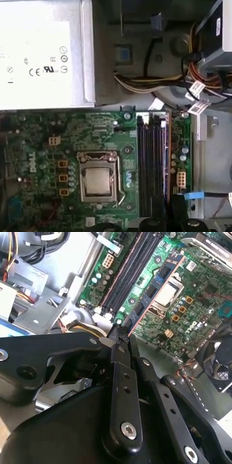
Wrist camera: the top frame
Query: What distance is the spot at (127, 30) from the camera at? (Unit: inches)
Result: 7.9 in, roughly.
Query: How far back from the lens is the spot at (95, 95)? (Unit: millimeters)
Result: I'd estimate 204 mm.
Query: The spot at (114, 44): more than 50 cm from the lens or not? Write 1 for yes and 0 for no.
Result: 0
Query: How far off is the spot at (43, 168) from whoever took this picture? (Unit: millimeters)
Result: Maybe 352 mm.
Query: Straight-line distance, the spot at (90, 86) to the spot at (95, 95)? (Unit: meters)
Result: Approximately 0.007 m.
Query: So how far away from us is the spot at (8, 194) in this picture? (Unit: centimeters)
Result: I'd estimate 36.3 cm.
